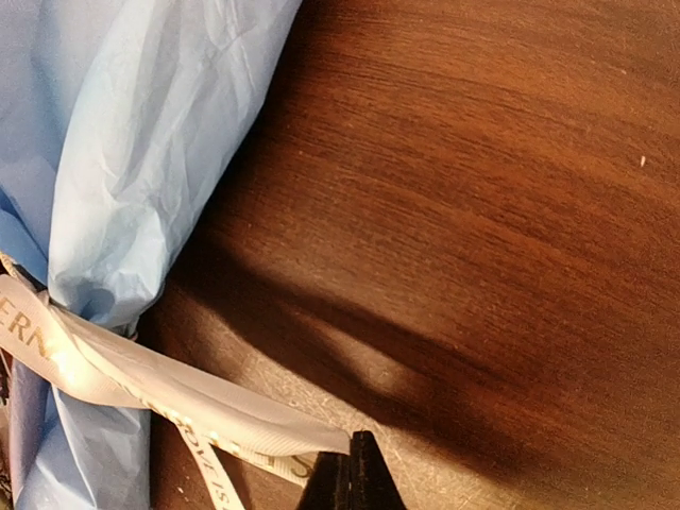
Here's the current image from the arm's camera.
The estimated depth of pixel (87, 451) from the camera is 4.5 in.
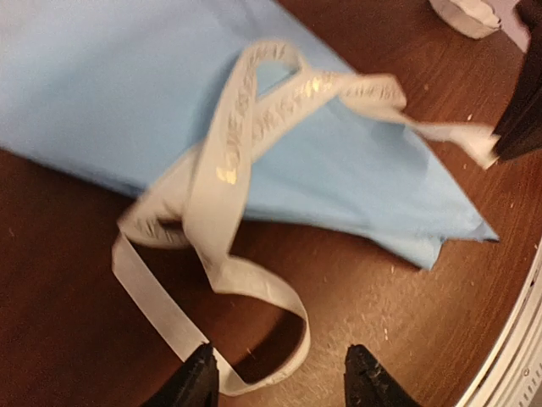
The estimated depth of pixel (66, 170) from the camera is 8.1 in.
